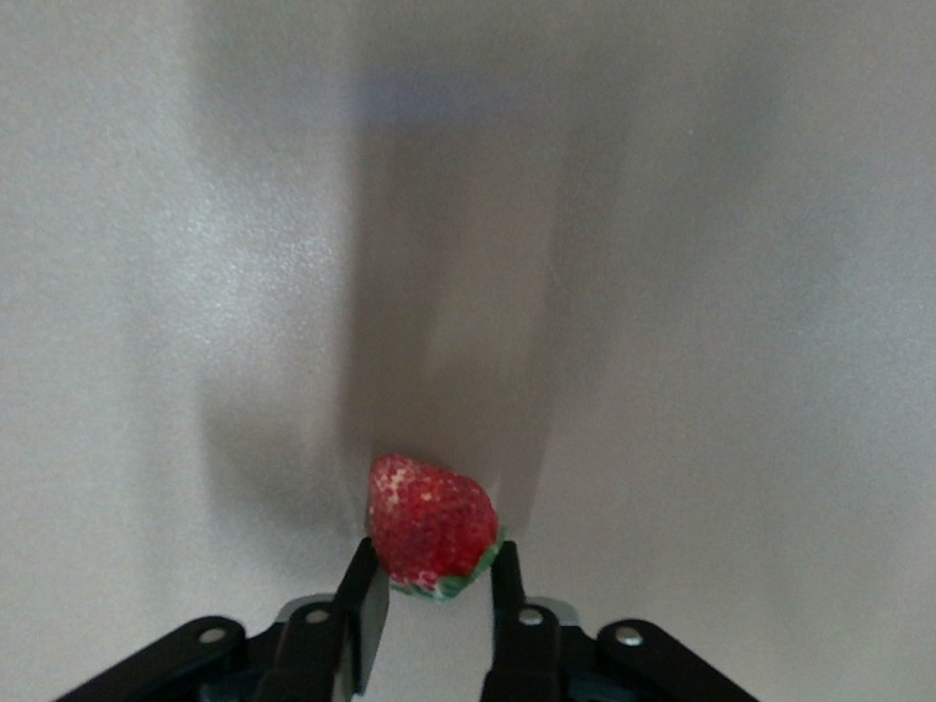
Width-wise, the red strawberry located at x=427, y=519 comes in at 3.3 cm.
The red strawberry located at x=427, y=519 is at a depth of 13.1 cm.
